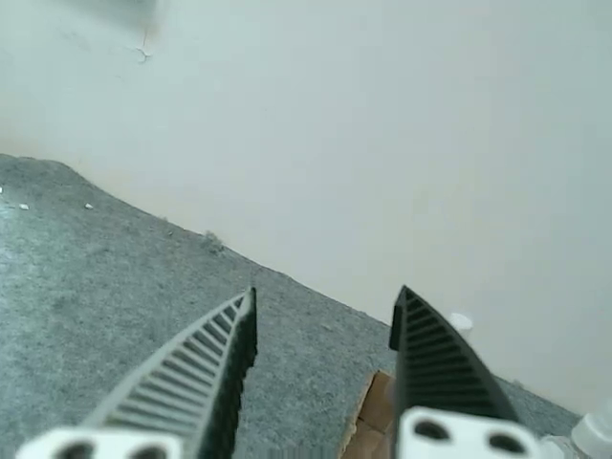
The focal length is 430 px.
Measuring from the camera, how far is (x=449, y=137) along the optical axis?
0.492 meters

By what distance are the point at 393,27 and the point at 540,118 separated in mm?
184

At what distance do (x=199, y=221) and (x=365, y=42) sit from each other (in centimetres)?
34.0

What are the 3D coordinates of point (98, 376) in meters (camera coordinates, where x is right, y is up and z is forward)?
(-0.171, -0.121, 0.362)

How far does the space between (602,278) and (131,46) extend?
0.659 metres

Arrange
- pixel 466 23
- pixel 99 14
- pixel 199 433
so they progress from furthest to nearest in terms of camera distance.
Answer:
pixel 99 14, pixel 466 23, pixel 199 433

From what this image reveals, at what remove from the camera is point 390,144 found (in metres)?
0.517

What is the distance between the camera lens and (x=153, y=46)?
57.1cm

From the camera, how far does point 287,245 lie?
60.4 centimetres

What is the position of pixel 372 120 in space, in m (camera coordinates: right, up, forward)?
(0.081, 0.133, 0.513)

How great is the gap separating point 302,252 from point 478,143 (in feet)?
0.860

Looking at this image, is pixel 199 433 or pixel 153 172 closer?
pixel 199 433

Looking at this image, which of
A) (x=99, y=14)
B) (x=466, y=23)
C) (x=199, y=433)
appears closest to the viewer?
(x=199, y=433)

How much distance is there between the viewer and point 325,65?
0.508 m

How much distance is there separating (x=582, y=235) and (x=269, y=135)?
391 millimetres

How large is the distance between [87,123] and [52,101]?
0.064 m

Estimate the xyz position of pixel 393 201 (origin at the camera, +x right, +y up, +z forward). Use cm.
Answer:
(11.2, 3.8, 54.2)

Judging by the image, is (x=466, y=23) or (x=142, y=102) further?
(x=142, y=102)

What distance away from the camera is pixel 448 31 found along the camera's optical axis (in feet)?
1.482

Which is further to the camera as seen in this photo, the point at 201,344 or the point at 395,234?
the point at 395,234

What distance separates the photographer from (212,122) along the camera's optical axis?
579 millimetres

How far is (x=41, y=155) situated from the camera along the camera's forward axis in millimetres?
691

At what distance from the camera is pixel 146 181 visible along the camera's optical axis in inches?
25.52
